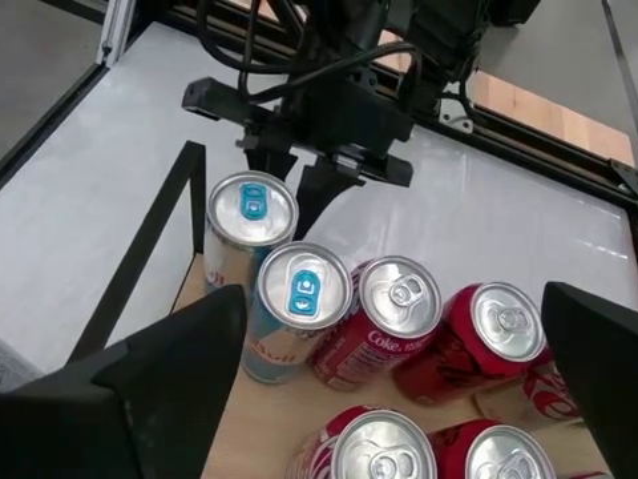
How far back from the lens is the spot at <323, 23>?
About 27.5 centimeters.
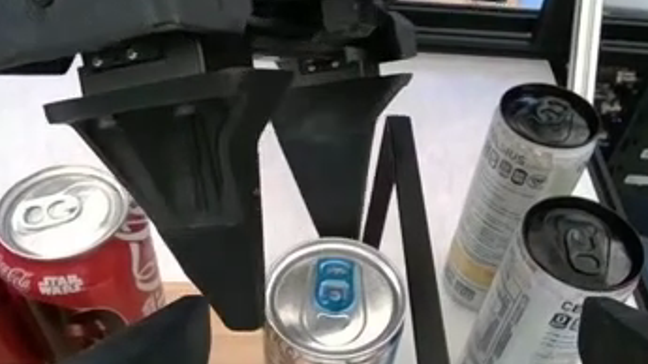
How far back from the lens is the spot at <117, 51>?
About 13.4 centimeters.
